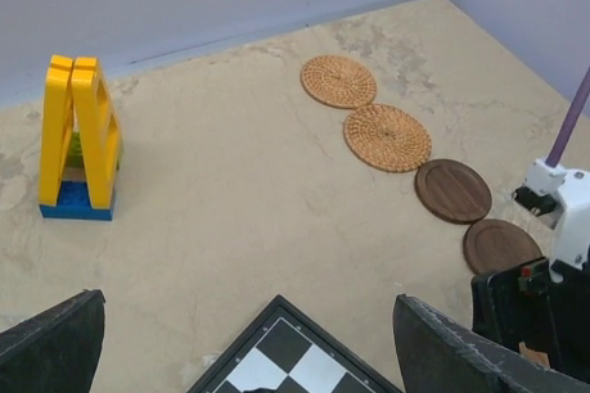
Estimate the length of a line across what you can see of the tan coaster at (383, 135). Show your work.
Actual span ~ 10.9 cm
Edges: (347, 118), (428, 159)
Span in the image = sqrt((428 - 347)**2 + (159 - 118)**2) = 91 px
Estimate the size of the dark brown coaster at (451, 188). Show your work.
Actual span ~ 9.0 cm
Edges: (417, 173), (489, 209)
Span in the image = sqrt((489 - 417)**2 + (209 - 173)**2) = 80 px
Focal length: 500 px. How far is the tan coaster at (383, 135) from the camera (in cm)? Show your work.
Depth = focal length * actual span / span in the image = 500 * 10.9 / 91 = 59.9 cm
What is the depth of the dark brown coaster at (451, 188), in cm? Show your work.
Depth = focal length * actual span / span in the image = 500 * 9.0 / 80 = 56.2 cm
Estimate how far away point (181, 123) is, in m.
0.57
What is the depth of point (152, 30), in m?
0.61
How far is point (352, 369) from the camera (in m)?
0.42
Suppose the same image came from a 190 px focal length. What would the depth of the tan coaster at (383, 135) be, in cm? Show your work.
Depth = focal length * actual span / span in the image = 190 * 10.9 / 91 = 22.8 cm
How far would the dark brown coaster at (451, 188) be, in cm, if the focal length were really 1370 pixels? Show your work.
Depth = focal length * actual span / span in the image = 1370 * 9.0 / 80 = 154.1 cm
